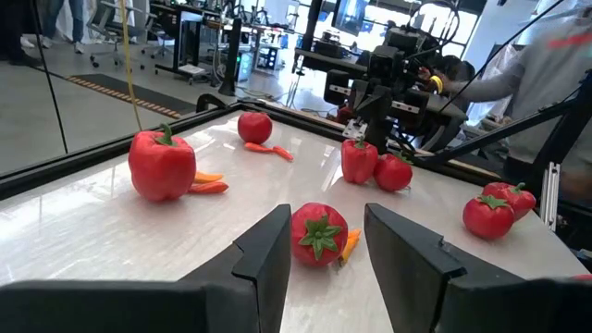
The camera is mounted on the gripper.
In a mirrored, selfie-style preview of this shot, which way from the red tomato @ (319, 226) is the red pepper @ (161, 160): right or left? Right.
Were the red tomato @ (319, 226) and the red pepper @ (161, 160) swapped, would the camera then see the red tomato @ (319, 226) to the left or right of the red pepper @ (161, 160)? Left.
Does a band rising from the image's bottom edge touch the red pepper @ (161, 160) before it touches the red tomato @ (319, 226)? No.
